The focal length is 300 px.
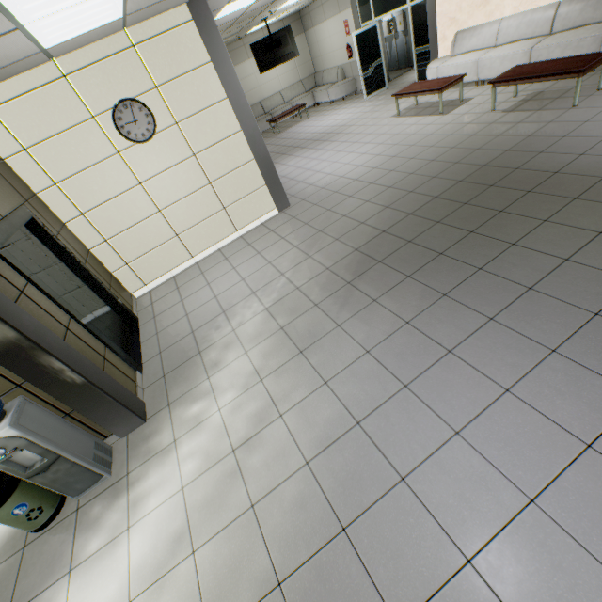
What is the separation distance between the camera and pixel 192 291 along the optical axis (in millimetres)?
5062

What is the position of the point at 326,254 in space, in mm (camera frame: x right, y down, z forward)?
(378, -681, 4402)

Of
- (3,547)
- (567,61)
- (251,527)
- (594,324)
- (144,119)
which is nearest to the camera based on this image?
(251,527)

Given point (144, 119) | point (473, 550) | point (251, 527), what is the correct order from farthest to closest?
1. point (144, 119)
2. point (251, 527)
3. point (473, 550)

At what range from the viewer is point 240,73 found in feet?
41.8

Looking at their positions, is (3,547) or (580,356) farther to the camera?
(3,547)

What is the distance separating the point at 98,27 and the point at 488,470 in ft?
19.1

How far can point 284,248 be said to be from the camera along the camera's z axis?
499 centimetres

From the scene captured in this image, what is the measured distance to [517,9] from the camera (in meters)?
6.79

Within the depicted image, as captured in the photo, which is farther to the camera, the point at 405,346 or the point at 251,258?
the point at 251,258

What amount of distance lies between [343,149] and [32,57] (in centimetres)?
612

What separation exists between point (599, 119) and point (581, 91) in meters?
1.46

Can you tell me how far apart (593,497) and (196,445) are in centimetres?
284

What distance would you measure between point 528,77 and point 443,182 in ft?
8.84

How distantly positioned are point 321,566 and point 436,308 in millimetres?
2267

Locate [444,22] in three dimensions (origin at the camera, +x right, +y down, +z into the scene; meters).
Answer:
(3.91, -7.59, 8.20)

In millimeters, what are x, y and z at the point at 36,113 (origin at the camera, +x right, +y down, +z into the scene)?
(-3543, -2511, 4027)

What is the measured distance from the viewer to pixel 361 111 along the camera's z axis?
1006cm

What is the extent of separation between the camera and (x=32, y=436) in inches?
93.1

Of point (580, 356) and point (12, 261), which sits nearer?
point (580, 356)

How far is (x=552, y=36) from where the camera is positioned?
616 cm

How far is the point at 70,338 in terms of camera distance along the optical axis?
2.95 m

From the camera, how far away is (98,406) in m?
2.92
